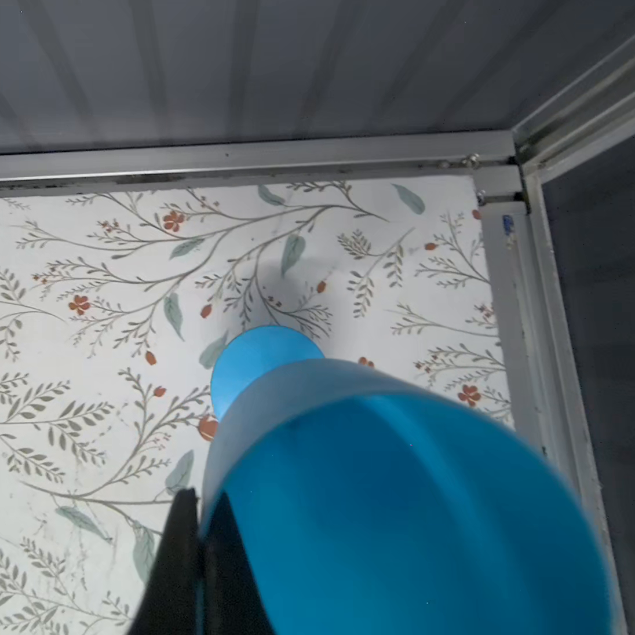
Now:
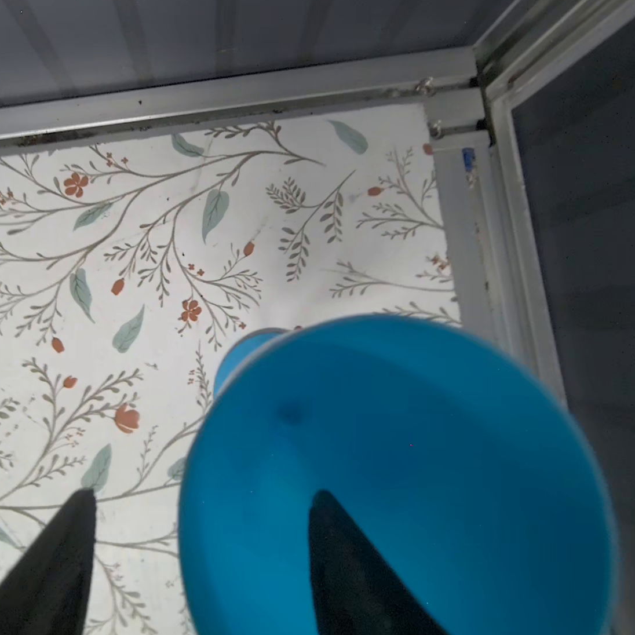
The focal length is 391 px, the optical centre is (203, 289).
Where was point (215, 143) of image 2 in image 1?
[294, 195]
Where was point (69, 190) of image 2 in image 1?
[167, 225]
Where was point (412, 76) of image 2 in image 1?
[459, 151]
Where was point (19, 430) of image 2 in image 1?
[112, 431]
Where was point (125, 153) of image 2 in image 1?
[217, 198]
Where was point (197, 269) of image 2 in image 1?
[276, 301]
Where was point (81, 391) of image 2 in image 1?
[169, 401]
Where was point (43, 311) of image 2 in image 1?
[139, 328]
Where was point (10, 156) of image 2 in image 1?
[117, 192]
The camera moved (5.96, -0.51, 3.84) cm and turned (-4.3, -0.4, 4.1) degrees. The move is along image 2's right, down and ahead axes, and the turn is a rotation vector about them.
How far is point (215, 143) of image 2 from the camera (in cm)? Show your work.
Same point in image 1: (294, 195)
Lens distortion: small, but non-square pixels can throw off triangulation
Estimated depth: about 25.9 cm
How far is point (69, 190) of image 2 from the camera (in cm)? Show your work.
Same point in image 1: (167, 225)
Lens distortion: small, but non-square pixels can throw off triangulation
Estimated depth: about 26.0 cm
